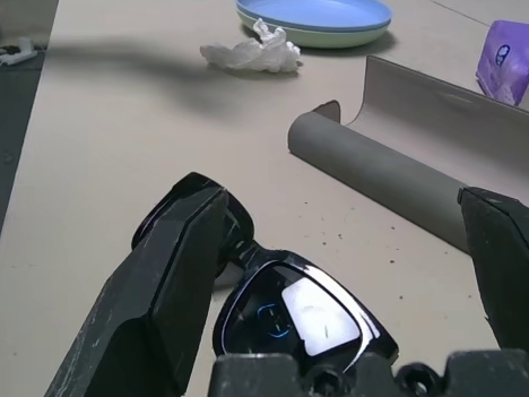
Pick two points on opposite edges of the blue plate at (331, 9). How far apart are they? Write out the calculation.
True size ≈ 18.7 cm
Edge pixels: (237, 0), (391, 16)
Apparent size = √((391 − 237)² + (16 − 0)²) = 155 px
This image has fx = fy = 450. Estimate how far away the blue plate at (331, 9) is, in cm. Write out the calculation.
Distance = focal length × true size ÷ apparent size = 450 × 18.7 ÷ 155 = 54.3 cm
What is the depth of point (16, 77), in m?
2.164
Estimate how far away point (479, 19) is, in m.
0.697
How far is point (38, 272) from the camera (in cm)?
18.9
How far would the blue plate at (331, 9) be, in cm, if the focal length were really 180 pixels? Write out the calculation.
Distance = focal length × true size ÷ apparent size = 180 × 18.7 ÷ 155 = 21.7 cm
